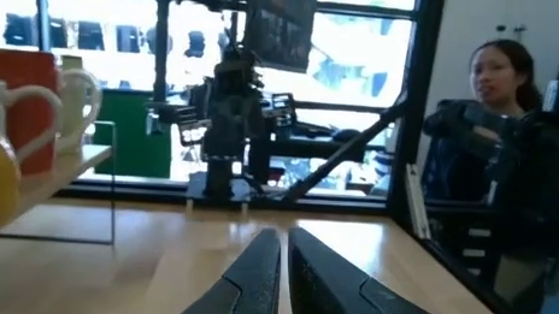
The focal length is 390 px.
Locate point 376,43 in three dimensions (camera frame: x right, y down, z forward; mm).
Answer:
(738, -870, 3127)

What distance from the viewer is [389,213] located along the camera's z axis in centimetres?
83.1

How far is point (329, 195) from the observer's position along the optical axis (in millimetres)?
857

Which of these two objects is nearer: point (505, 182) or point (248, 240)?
point (248, 240)

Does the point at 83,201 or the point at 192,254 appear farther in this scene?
the point at 83,201

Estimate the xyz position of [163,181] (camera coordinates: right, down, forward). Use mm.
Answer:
(-262, 54, 855)

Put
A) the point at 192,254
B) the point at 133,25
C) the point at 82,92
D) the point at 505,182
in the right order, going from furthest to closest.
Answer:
the point at 133,25 → the point at 505,182 → the point at 192,254 → the point at 82,92

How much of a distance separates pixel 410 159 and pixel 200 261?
1.551ft

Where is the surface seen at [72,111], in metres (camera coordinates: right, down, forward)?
(-0.223, -0.050, 0.404)

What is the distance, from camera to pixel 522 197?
85.8 centimetres

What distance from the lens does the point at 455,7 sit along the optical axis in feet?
11.206

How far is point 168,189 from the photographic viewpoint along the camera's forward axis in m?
0.797

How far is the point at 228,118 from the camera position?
1.927 ft

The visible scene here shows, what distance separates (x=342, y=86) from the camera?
3160 millimetres

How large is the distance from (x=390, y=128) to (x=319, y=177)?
0.564 ft

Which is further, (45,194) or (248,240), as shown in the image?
(248,240)

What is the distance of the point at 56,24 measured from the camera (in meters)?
2.593

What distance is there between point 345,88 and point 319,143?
1970 mm

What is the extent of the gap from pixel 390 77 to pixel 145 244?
292.5 centimetres

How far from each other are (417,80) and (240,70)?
359 mm

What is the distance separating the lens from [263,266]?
7.8 cm

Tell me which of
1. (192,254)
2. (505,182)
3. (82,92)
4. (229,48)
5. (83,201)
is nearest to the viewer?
(82,92)

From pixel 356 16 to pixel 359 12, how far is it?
38 millimetres
